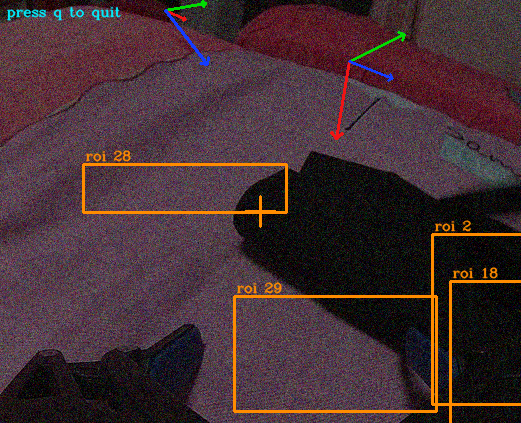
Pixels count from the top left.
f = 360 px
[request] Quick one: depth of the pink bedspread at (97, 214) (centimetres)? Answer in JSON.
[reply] {"value_cm": 21.4}
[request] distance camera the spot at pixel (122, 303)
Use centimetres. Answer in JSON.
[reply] {"value_cm": 16.3}
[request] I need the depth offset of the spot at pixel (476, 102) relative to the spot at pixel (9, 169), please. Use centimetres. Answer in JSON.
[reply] {"value_cm": 49.8}
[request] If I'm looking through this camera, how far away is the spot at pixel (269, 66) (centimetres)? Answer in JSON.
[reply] {"value_cm": 42.0}
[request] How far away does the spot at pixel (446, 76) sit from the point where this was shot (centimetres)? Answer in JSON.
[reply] {"value_cm": 82.7}
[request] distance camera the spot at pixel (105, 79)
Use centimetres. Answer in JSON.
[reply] {"value_cm": 31.5}
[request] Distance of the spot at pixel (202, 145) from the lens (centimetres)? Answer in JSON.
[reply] {"value_cm": 28.4}
